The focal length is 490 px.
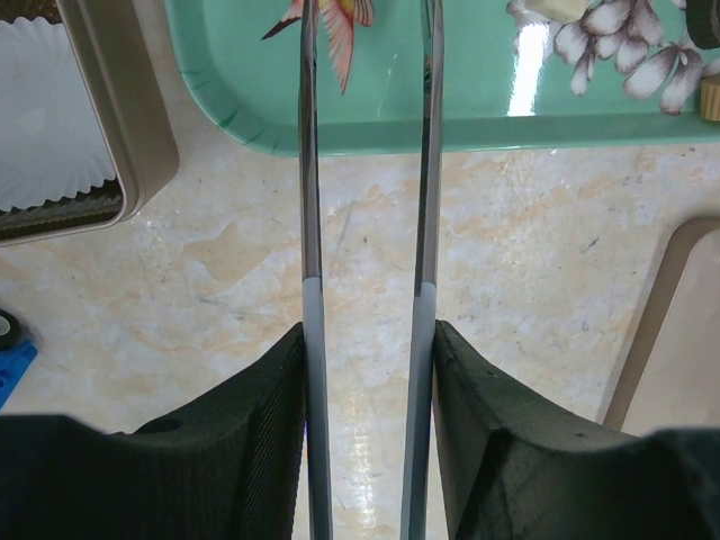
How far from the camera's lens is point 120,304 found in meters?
0.25

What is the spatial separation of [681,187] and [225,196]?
0.755 ft

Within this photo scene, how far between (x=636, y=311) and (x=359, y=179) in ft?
0.59

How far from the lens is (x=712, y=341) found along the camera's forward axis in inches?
11.36

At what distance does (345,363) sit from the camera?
277mm

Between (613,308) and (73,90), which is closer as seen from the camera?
(73,90)

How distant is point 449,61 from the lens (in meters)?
0.21

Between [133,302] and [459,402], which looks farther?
[133,302]

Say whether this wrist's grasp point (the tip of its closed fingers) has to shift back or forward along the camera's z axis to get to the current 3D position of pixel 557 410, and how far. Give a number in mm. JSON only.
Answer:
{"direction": "back", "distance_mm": 67}

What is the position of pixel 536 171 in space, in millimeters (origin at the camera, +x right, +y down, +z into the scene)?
(87, -48, 237)

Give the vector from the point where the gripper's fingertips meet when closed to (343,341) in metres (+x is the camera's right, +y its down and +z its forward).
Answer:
(-0.012, 0.020, 0.121)

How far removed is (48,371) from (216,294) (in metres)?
0.10

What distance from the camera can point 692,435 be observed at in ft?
0.11

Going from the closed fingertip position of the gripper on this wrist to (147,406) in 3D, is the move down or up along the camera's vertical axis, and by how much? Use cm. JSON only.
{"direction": "down", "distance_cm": 5.9}

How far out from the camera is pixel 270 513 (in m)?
0.08

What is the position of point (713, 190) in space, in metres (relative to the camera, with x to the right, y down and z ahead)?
(0.185, -0.041, 0.247)

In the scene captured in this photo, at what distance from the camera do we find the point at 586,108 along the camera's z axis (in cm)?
22.1

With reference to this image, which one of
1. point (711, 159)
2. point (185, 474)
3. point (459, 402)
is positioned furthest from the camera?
point (711, 159)

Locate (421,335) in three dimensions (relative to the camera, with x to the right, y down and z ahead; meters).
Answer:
(0.016, 0.017, 0.128)

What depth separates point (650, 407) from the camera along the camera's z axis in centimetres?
30.8

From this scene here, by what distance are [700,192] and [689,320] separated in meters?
0.08

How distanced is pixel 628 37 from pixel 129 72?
20.7 cm

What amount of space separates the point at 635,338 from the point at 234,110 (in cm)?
25.4

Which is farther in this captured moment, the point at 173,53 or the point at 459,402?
the point at 173,53

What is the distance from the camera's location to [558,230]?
0.25 metres

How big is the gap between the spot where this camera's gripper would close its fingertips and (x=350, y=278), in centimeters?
10.7

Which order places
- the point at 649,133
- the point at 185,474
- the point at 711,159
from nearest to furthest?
the point at 185,474
the point at 649,133
the point at 711,159
